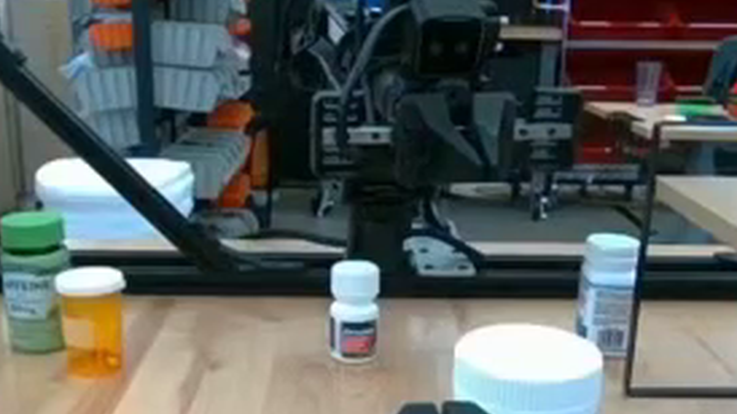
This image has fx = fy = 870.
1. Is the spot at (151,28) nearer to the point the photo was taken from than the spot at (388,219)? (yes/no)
No.
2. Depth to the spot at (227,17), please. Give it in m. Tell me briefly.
I'd say 2.98m.
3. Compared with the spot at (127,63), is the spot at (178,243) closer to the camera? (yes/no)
Yes.
